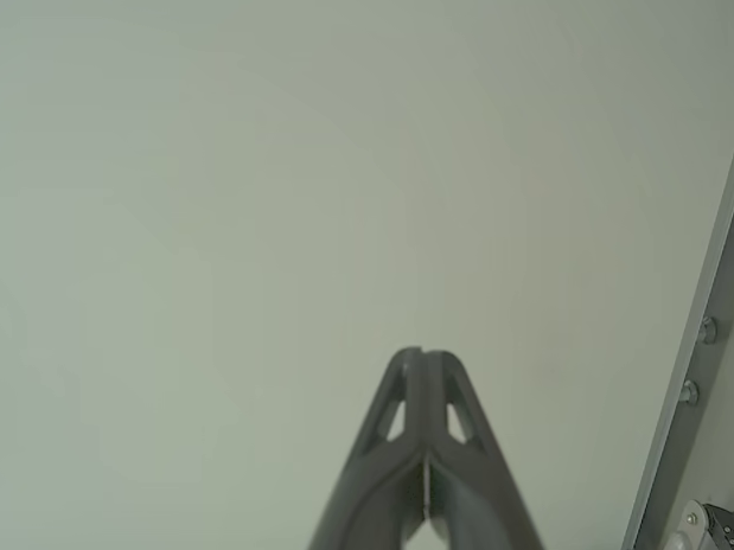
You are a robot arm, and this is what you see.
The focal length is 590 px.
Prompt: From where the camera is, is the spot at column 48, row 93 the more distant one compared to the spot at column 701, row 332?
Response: No

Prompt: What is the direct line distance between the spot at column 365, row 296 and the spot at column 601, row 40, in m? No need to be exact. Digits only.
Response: 0.36

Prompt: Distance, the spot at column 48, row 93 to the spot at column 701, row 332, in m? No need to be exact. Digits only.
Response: 0.82

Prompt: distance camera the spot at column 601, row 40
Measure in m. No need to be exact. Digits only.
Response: 0.57

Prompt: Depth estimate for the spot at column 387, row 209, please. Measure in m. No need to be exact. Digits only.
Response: 0.64

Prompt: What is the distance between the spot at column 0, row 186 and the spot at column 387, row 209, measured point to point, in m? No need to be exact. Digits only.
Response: 0.39

